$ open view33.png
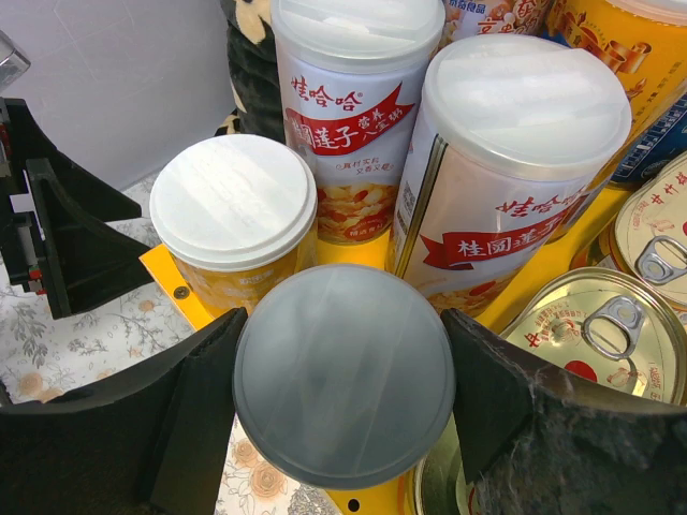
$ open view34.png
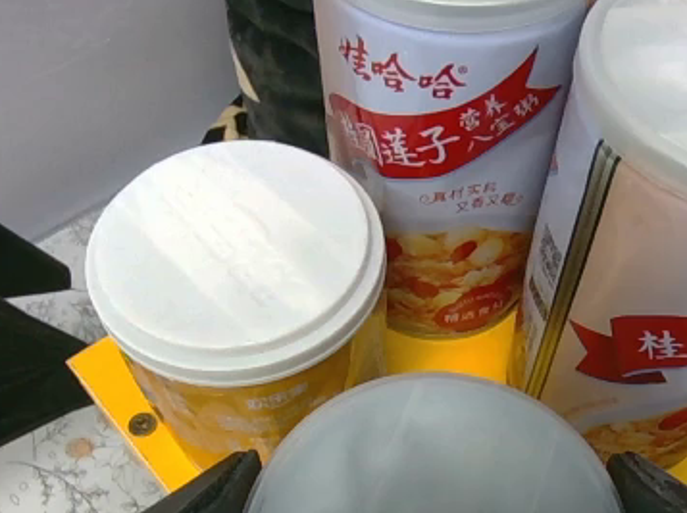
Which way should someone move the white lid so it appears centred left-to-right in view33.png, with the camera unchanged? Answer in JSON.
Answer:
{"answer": "right"}
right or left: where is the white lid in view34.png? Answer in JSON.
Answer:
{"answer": "left"}
